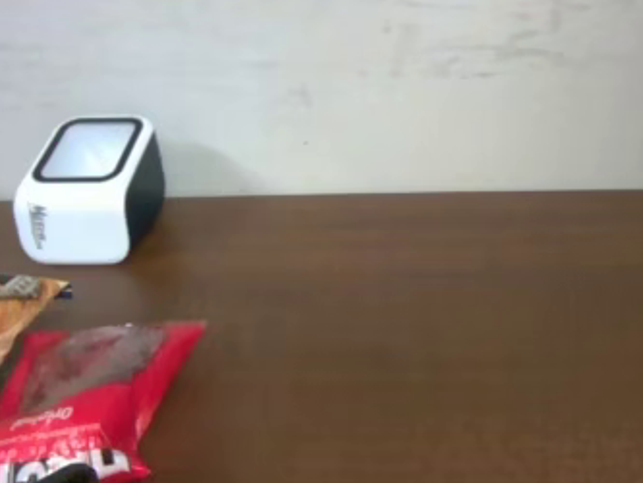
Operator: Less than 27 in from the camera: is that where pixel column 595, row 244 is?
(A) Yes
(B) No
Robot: A
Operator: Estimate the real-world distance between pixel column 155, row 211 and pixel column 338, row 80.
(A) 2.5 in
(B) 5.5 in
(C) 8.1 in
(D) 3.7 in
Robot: C
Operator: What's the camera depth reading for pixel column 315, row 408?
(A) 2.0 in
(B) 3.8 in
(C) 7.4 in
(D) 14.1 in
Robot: D
